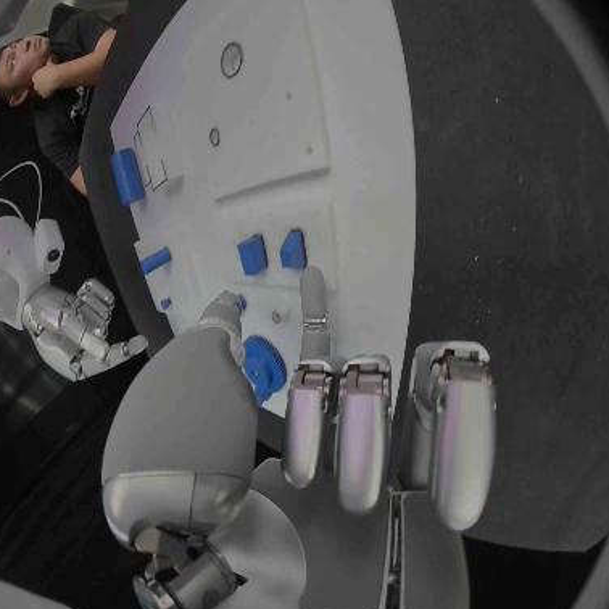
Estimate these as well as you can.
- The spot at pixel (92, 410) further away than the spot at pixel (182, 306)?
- yes
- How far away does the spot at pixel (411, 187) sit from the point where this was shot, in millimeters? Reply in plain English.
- Measured from the camera, the spot at pixel (411, 187) is 112 millimetres away.
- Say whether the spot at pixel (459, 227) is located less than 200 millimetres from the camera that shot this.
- yes
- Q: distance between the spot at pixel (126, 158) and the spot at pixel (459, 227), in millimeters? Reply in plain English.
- A string stretched from the spot at pixel (126, 158) to the spot at pixel (459, 227) would measure 346 millimetres.
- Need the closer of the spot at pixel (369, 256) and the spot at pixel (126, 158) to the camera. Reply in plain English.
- Between the spot at pixel (369, 256) and the spot at pixel (126, 158), the one that comes first in depth is the spot at pixel (369, 256).
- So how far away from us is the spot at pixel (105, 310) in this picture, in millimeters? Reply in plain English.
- The scene depth at the spot at pixel (105, 310) is 202 millimetres.
